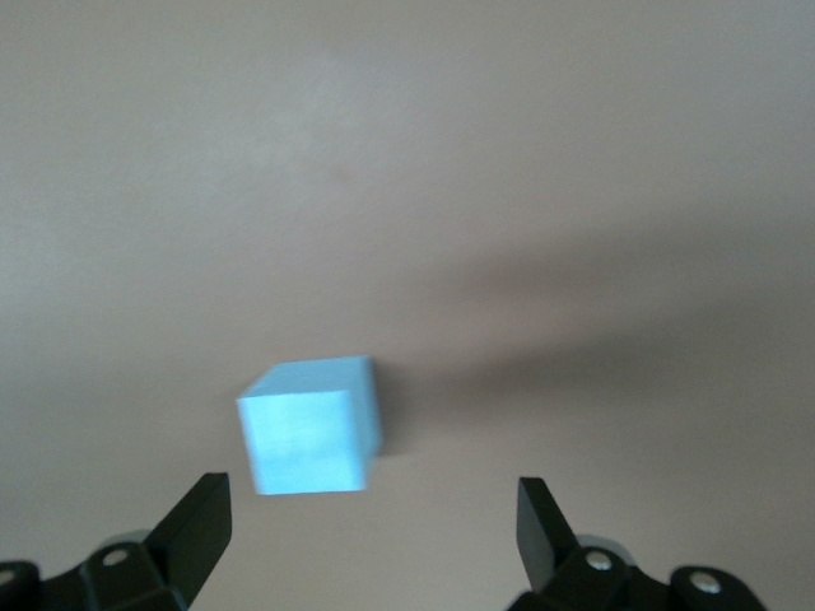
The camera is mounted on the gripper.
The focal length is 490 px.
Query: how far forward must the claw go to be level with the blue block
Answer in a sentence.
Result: The along-axis distance from the fingertips to the blue block works out to 10 centimeters.
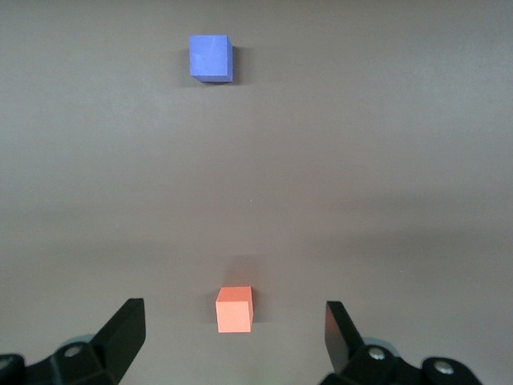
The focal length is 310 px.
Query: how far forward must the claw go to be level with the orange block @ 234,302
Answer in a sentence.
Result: The along-axis distance from the fingertips to the orange block @ 234,302 works out to 39 centimeters.
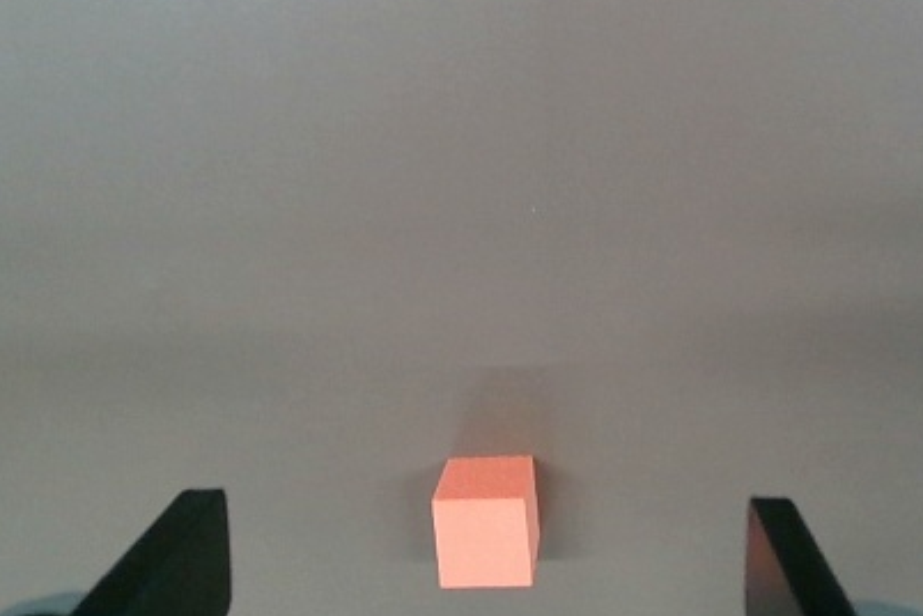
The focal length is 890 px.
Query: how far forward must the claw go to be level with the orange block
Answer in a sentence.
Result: The along-axis distance from the fingertips to the orange block works out to 39 centimeters.
